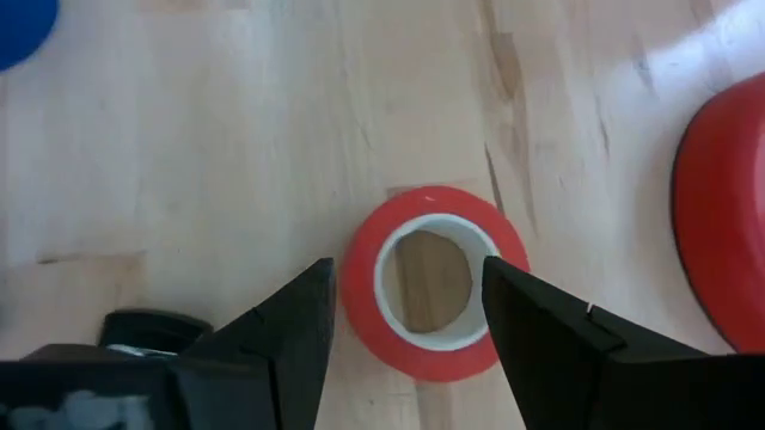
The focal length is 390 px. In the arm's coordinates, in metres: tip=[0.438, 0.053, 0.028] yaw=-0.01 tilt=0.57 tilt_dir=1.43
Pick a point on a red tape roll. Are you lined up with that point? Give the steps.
Red tape roll: pixel (433, 283)
Spot straight below the gripper: (400, 283)
Error right in the picture ~ 0.013 m
Error up in the picture ~ 0.000 m
Picture right, in the arm's axes = (cos(yaw), sin(yaw)) = (cos(-0.01), sin(-0.01)) = (1.000, -0.010)
Picture up, in the arm's axes = (-sin(yaw), cos(yaw)) = (0.010, 1.000)
Move = error right * picture right + error up * picture up = 0.013 * (1.000, -0.010) + 0.000 * (0.010, 1.000) = (0.013, 0.000) m
New position = tip + move = (0.438, 0.053) + (0.013, 0.000) = (0.451, 0.053) m
Length of the move = sqrt(0.013**2 + 0.000**2) = 0.013 m
Lined up (within 0.02 m)? 0.013 < 0.02, so yes
